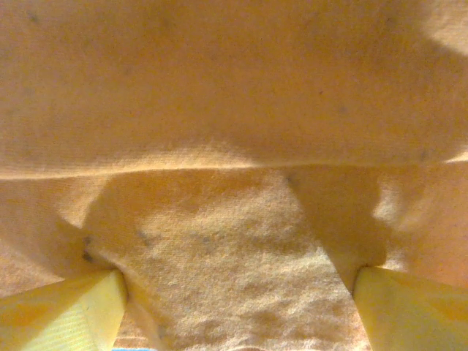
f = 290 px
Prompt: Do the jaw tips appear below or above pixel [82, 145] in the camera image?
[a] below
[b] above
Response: [a]

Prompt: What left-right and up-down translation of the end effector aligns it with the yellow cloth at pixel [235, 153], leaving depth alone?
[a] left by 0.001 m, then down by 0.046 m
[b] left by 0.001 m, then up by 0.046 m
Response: [b]

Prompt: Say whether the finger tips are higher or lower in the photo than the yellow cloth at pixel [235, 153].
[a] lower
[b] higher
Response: [a]

